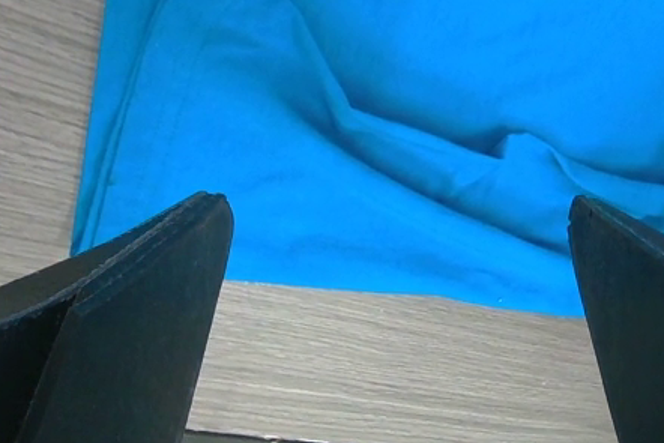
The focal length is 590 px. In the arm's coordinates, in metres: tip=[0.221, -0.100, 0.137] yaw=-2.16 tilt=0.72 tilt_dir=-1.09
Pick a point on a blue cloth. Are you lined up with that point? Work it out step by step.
Blue cloth: pixel (421, 8)
Spot straight below the gripper: (292, 112)
Offset right in the picture ≈ 0.060 m
Offset up in the picture ≈ 0.044 m
Picture right, in the arm's axes = (cos(yaw), sin(yaw)) = (cos(-2.16), sin(-2.16)) = (-0.556, -0.831)
Picture up, in the arm's axes = (-sin(yaw), cos(yaw)) = (0.831, -0.556)
Move = offset right · picture right + offset up · picture up = 0.060 · (-0.556, -0.831) + 0.044 · (0.831, -0.556) = (0.003, -0.074) m
Goal = tip + move = (0.221, -0.100) + (0.003, -0.074) = (0.224, -0.174) m
Distance to move = √(0.003² + (-0.074)²) = 0.074 m
Lined up (within 0.02 m)? 0.074 ≥ 0.02, so no
